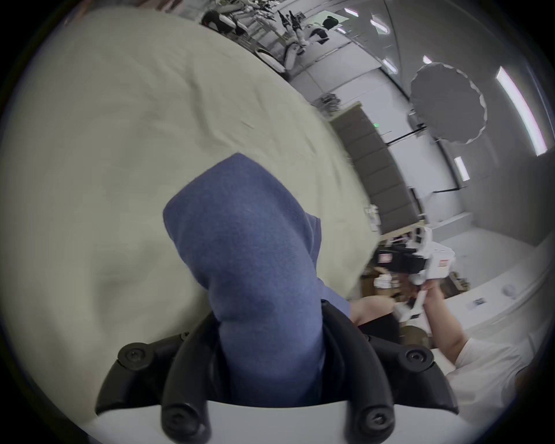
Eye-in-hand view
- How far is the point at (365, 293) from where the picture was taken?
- 70.6 in
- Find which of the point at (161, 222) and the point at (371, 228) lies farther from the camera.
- The point at (371, 228)
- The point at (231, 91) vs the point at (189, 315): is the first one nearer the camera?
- No
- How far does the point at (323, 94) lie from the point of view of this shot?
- 88.9 in
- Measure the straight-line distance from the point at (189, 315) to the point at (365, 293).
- 87.9 in
